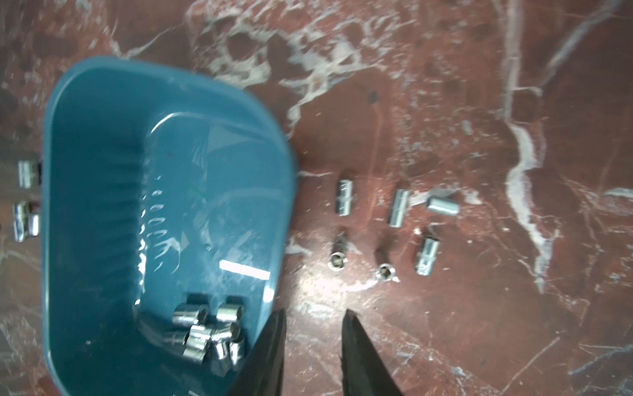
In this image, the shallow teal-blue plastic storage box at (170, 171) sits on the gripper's left.
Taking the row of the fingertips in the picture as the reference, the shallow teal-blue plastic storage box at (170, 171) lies above it.
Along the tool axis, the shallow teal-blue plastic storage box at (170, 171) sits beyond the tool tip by 0.124 m.
